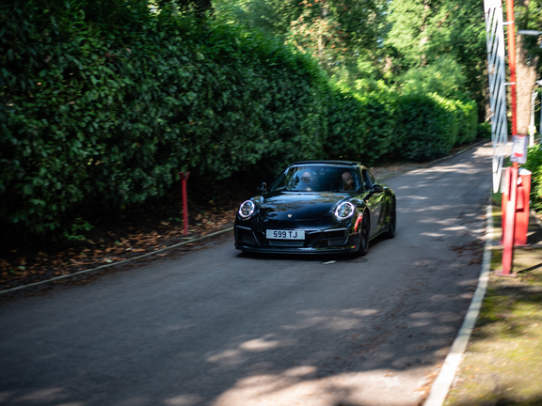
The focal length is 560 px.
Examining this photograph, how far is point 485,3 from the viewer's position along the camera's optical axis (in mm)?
9775

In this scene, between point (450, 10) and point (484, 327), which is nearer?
point (484, 327)

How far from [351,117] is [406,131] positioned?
25.5 ft

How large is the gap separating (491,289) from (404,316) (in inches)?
60.8

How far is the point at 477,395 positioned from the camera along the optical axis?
4.04 meters

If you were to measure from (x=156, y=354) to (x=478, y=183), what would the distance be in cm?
1938

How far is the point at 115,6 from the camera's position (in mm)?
9834

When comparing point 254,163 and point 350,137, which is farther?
point 350,137

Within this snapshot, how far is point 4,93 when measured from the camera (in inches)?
302

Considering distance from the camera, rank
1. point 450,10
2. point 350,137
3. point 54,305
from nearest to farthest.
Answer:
point 54,305 < point 350,137 < point 450,10

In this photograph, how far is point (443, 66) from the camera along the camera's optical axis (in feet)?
147

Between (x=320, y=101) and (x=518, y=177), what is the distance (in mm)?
11178

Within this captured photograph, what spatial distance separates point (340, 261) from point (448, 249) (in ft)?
7.62

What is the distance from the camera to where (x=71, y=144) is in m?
8.79

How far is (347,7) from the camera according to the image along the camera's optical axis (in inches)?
1517

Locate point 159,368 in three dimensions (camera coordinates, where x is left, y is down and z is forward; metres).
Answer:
(0.93, 1.38, 4.67)

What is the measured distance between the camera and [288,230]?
877cm

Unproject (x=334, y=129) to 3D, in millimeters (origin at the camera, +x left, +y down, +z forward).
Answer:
(-2736, -3181, 23984)

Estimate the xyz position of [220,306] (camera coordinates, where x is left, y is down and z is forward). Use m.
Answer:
(0.59, 1.22, 6.59)

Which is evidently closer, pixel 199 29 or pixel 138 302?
pixel 138 302

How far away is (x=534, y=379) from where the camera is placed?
427 cm

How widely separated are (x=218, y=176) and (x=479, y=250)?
263 inches

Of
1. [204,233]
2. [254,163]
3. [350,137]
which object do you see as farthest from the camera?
[350,137]
